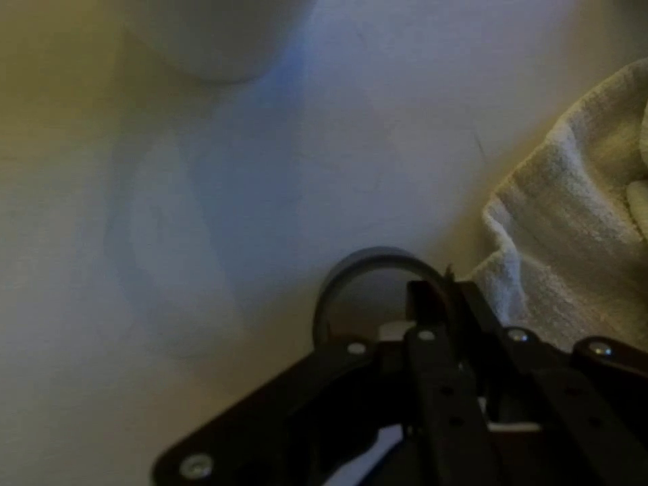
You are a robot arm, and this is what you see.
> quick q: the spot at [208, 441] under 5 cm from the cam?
no
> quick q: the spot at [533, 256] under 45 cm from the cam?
yes
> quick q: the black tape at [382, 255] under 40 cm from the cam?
yes
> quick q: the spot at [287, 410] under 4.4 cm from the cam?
no
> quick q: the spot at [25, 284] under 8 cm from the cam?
no
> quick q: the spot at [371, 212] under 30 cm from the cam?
yes
